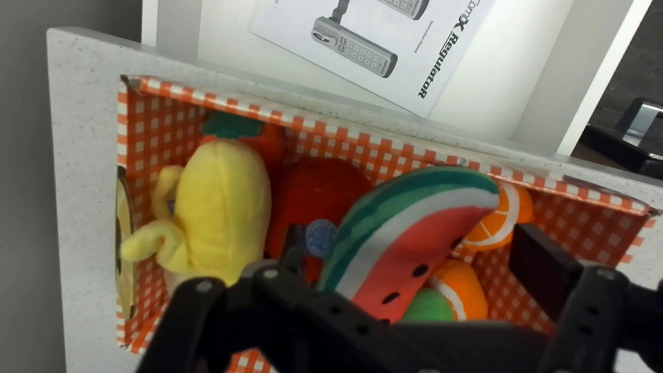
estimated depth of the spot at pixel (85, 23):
40.8 cm.
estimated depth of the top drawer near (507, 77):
41.1 cm.
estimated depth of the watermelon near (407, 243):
16.4 cm.
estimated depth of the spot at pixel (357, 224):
17.2 cm.
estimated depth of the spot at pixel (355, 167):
25.7 cm.
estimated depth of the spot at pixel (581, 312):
9.1 cm.
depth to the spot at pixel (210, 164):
19.3 cm.
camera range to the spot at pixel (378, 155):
28.0 cm.
